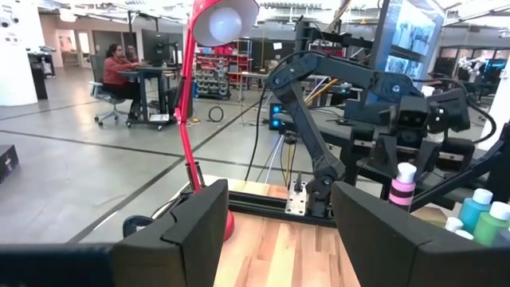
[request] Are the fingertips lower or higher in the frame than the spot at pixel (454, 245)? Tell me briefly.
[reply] The fingertips are higher in the frame.
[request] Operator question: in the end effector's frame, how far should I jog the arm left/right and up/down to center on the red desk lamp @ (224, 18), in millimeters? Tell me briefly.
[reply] Shift 67 mm left and 109 mm up.
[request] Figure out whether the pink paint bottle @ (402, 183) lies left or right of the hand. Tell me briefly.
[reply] Confirmed: right.
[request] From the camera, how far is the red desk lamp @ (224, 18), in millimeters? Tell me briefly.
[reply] Looks like 430 mm.
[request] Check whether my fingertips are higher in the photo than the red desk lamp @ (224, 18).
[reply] No.
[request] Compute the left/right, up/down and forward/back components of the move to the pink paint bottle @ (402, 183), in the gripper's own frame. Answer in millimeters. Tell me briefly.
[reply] You'd move 218 mm right, 139 mm down and 264 mm forward.
